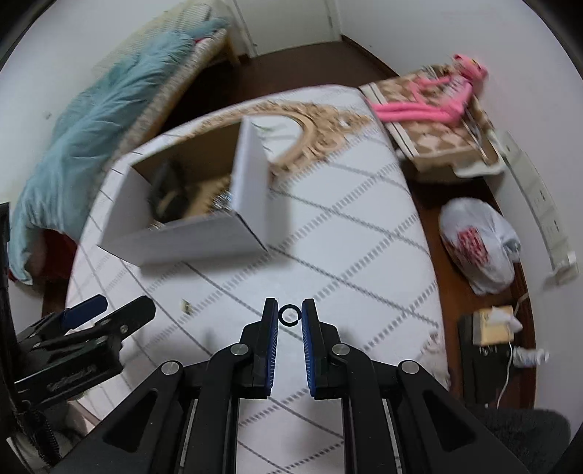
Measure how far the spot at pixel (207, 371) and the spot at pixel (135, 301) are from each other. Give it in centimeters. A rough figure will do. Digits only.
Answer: 10
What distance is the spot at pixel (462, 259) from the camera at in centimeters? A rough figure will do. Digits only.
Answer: 44
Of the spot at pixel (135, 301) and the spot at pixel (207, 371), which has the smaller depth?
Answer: spot at pixel (207, 371)
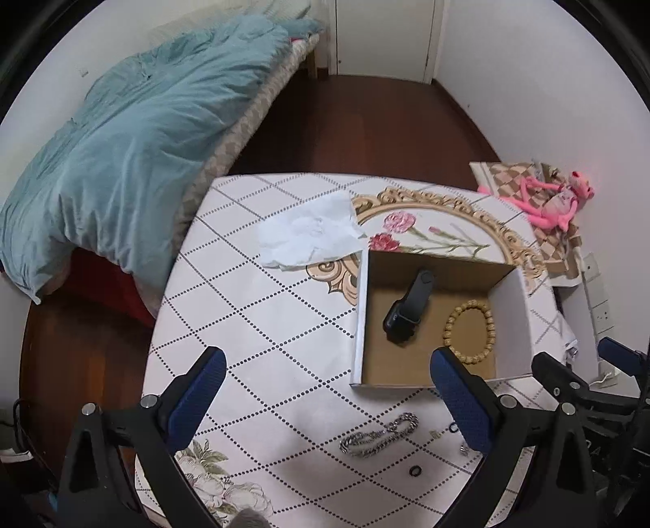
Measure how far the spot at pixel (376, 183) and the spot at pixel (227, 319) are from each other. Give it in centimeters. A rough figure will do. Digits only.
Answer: 28
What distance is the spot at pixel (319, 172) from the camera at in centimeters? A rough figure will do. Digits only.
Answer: 101
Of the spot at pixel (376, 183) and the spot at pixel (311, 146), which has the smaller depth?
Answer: spot at pixel (376, 183)
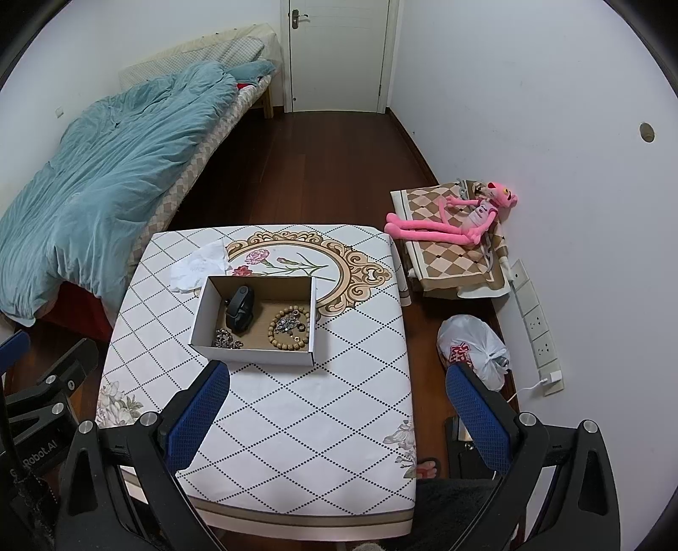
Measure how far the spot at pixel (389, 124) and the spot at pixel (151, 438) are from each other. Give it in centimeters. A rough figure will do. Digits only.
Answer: 238
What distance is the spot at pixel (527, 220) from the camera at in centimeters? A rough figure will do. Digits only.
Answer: 63
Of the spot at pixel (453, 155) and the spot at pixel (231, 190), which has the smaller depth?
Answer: spot at pixel (453, 155)
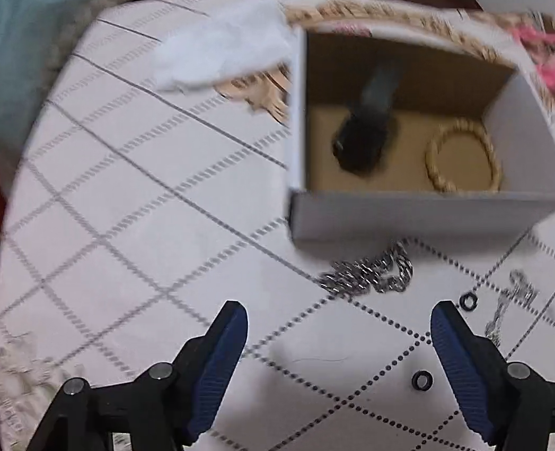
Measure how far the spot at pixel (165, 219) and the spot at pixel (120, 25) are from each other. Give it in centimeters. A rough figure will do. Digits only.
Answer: 26
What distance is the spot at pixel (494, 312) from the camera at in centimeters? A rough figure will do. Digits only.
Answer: 18
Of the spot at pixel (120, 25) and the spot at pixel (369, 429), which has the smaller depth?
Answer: spot at pixel (369, 429)
